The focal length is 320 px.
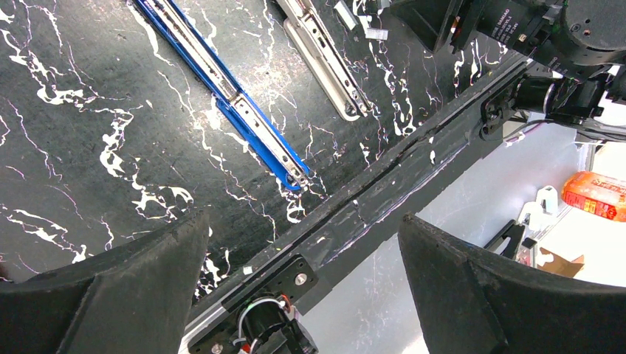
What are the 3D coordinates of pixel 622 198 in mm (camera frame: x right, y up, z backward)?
(762, -44, -762)

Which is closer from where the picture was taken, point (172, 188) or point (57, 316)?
point (57, 316)

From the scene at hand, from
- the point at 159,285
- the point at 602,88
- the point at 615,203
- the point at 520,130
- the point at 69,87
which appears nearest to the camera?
the point at 159,285

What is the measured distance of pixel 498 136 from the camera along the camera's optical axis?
0.62m

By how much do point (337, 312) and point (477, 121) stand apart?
0.42 meters

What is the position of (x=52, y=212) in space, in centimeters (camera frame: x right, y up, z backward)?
(-23.8, -3.1, -29.4)

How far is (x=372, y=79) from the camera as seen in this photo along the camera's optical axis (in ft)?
1.39

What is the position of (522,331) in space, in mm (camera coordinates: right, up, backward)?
(44, -31, -65)

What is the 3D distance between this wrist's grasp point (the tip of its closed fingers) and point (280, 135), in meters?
0.23

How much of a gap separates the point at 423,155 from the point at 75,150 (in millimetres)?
475

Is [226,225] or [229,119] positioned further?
[226,225]

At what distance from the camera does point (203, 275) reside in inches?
15.80

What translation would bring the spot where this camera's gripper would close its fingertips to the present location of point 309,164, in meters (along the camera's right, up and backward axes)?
(0.006, 0.038, -0.273)

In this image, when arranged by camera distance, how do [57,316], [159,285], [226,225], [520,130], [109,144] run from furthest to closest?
[520,130]
[226,225]
[109,144]
[159,285]
[57,316]

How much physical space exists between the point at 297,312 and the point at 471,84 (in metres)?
0.47

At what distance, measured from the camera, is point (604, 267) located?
198.4cm

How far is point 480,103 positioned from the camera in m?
0.56

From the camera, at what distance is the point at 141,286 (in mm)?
90

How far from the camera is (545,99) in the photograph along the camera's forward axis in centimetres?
53.1

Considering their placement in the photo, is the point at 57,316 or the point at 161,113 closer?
the point at 57,316

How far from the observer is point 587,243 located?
1.94 metres

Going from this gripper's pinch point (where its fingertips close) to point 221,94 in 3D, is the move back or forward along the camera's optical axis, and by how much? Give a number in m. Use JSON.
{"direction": "forward", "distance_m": 0.162}

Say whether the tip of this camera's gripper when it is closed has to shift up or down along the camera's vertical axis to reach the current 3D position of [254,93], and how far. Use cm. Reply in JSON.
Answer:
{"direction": "up", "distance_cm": 11.3}

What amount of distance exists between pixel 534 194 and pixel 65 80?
0.95 meters

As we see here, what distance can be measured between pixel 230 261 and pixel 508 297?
0.38m

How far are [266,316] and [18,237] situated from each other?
0.28 meters

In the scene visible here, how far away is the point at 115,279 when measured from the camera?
0.255ft
